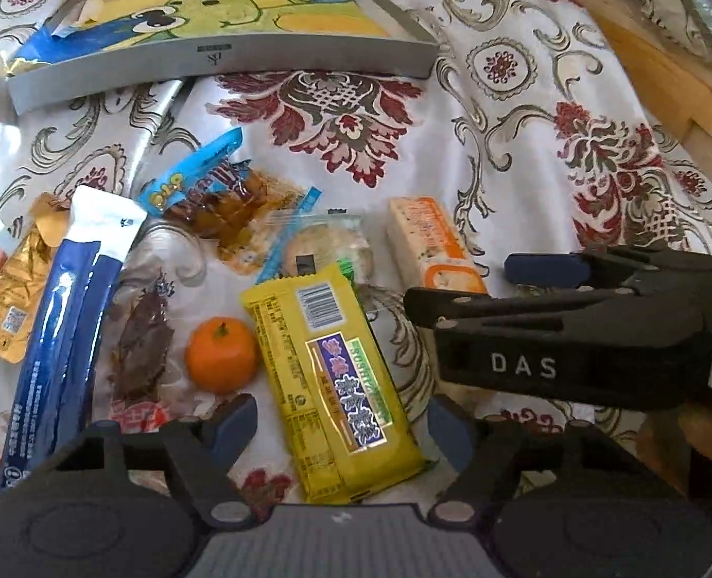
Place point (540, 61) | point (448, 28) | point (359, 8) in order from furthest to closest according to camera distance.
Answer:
1. point (359, 8)
2. point (448, 28)
3. point (540, 61)

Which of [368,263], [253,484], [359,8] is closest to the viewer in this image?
[253,484]

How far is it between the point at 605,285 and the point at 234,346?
7.24 inches

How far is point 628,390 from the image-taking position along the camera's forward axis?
0.254 ft

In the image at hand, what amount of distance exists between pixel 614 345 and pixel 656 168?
0.22 meters

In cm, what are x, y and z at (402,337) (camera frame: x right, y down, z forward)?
(2.5, 2.6, 19.9)

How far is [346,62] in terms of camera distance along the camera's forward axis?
0.26 m

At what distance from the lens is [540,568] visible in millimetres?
40

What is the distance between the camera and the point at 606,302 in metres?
0.10

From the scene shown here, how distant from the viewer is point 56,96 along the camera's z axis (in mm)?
191

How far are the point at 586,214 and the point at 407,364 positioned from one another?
0.574 ft

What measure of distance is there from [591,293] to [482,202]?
0.16 meters

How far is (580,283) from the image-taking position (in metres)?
0.18

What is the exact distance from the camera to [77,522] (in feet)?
0.14

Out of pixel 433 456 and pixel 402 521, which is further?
pixel 433 456

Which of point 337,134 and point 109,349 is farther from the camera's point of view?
point 337,134

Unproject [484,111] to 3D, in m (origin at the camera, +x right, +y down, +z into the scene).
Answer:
(0.113, -0.156, 0.295)

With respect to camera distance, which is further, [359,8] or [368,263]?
[359,8]

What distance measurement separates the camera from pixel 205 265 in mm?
207

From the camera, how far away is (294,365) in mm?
161

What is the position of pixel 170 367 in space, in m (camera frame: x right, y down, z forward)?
(-0.082, 0.035, 0.153)

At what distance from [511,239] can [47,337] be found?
0.908 feet

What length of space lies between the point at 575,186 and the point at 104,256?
11.95 inches
